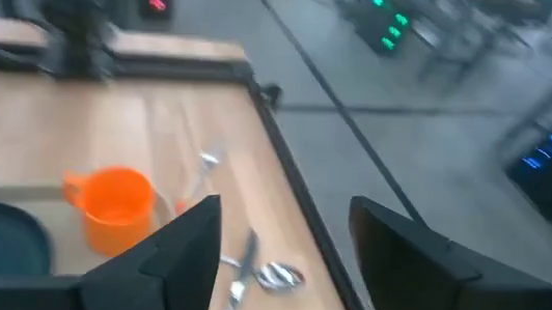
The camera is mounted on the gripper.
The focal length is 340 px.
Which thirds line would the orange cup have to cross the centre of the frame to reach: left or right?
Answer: right
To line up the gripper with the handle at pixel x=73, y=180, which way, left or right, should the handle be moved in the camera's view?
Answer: right
